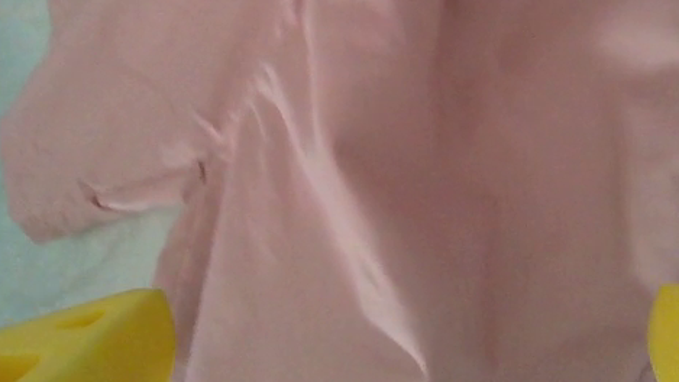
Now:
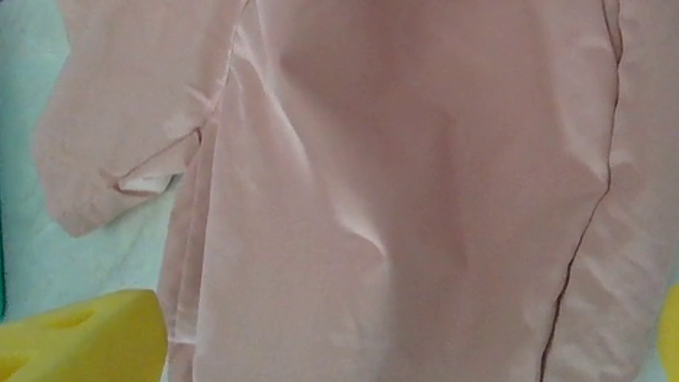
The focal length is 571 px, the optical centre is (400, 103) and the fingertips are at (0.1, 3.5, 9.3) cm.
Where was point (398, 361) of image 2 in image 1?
out of view
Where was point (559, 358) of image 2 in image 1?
out of view
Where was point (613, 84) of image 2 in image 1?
out of view
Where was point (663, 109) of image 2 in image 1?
out of view
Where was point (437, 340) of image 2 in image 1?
out of view
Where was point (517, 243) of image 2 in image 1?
[562, 363]
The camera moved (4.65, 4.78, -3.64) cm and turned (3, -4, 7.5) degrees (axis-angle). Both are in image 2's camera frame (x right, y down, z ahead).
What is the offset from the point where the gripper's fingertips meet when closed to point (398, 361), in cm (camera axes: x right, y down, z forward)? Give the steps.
Same point in image 1: out of view, so can't triangulate
Depth by eye ~ 26.0 cm
Right of the camera = (x - centre x) * depth / focal length = (398 - 400) * 26.0 / 571 = -0.1 cm
Down from the camera = (y - centre y) * depth / focal length = (361 - 103) * 26.0 / 571 = 11.7 cm
From the fingertips = (right, down, depth) - fingertips = (-0.1, 11.7, 26.0) - (0.1, 3.5, 9.3) = (-0.2, 8.2, 16.7) cm
Would the fingertips close on that exact spot? no
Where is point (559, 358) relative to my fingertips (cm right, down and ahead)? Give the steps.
Same point in image 1: out of view, so can't triangulate
Depth by eye ~ 25.3 cm
Right of the camera = (x - centre x) * depth / focal length = (559 - 400) * 25.3 / 571 = 7.0 cm
Down from the camera = (y - centre y) * depth / focal length = (358 - 103) * 25.3 / 571 = 11.3 cm
From the fingertips = (right, down, depth) - fingertips = (7.0, 11.3, 25.3) - (0.1, 3.5, 9.3) = (6.9, 7.8, 16.0) cm
Would the fingertips close on that exact spot? no
